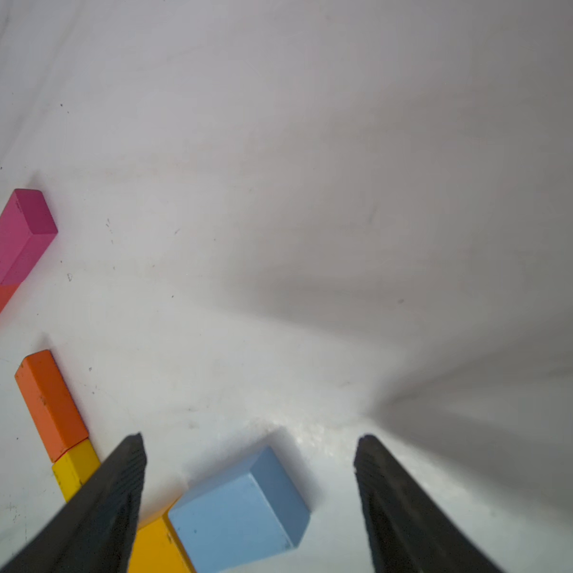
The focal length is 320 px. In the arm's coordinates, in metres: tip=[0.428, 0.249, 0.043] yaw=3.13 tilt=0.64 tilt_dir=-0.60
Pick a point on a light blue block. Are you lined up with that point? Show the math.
Light blue block: pixel (235, 512)
Spot straight below the gripper: (291, 410)
Error right in the picture ≈ -0.017 m
Error up in the picture ≈ -0.036 m
Picture right, in the arm's axes = (cos(yaw), sin(yaw)) = (cos(3.13), sin(3.13)) = (-1.000, 0.012)
Picture up, in the arm's axes = (-sin(yaw), cos(yaw)) = (-0.012, -1.000)
Move = error right * picture right + error up * picture up = -0.017 * (-1.000, 0.012) + (-0.036) * (-0.012, -1.000) = (0.017, 0.036) m
Target = tip + move = (0.428, 0.249) + (0.017, 0.036) = (0.445, 0.285) m
Length of the move = sqrt(0.017^2 + 0.036^2) = 0.040 m
Lined up (within 0.02 m)? 0.040 >= 0.02, so no
